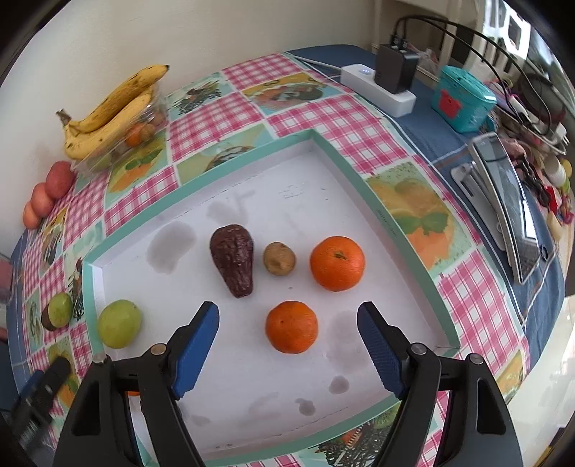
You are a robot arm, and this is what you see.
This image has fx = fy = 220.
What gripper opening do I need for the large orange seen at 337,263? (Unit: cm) 3.7 cm
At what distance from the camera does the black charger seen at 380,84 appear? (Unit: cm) 20.6 cm
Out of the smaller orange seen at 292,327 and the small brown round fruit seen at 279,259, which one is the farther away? the small brown round fruit
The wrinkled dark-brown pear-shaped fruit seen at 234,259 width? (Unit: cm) 2.8 cm
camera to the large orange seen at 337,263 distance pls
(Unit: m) 0.134 m
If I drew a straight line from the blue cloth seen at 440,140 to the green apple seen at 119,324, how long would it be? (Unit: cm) 38.5 cm
